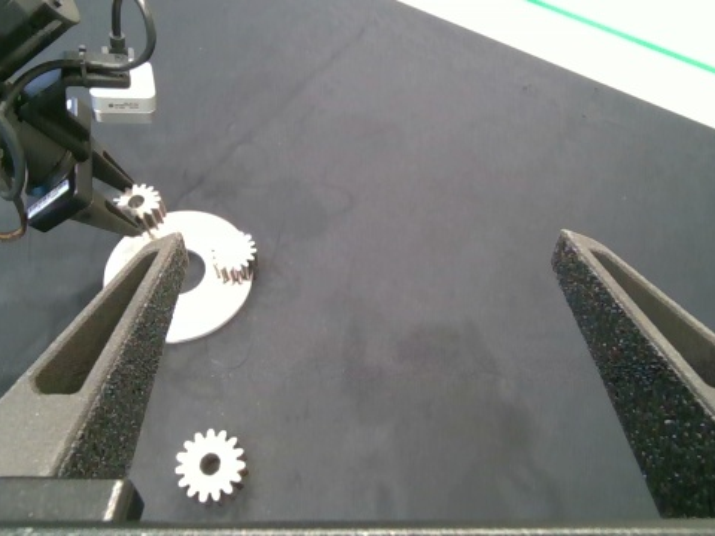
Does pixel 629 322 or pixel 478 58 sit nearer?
pixel 629 322

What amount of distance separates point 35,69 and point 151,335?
294 mm

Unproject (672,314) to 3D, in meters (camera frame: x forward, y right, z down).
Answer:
(0.097, 0.061, 0.009)

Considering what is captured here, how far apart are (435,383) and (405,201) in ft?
0.644

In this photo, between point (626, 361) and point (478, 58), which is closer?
point (626, 361)

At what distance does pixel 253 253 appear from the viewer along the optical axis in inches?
17.63

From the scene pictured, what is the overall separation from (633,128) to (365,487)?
1.727ft

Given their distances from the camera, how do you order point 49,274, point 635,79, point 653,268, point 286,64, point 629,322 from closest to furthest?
1. point 629,322
2. point 49,274
3. point 653,268
4. point 286,64
5. point 635,79

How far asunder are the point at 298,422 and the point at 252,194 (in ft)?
0.790

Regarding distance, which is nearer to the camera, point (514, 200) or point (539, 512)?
point (539, 512)

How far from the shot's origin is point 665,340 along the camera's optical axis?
0.091 metres

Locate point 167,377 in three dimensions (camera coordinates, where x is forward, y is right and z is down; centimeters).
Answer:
(40.4, -16.3, 9.4)

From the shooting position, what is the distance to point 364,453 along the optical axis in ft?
1.284

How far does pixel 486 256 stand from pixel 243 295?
24.3 centimetres

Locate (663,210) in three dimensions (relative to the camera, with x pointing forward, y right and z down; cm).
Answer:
(54.8, 33.2, -6.3)

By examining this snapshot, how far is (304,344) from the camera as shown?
0.431m

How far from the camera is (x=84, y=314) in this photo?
89 millimetres

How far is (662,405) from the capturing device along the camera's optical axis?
0.086 metres

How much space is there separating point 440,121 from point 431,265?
7.97 inches

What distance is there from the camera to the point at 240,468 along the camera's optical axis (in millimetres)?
354

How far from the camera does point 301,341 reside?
43.1 centimetres

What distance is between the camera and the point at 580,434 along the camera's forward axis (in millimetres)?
417

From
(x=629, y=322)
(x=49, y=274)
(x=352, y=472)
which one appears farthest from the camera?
(x=49, y=274)
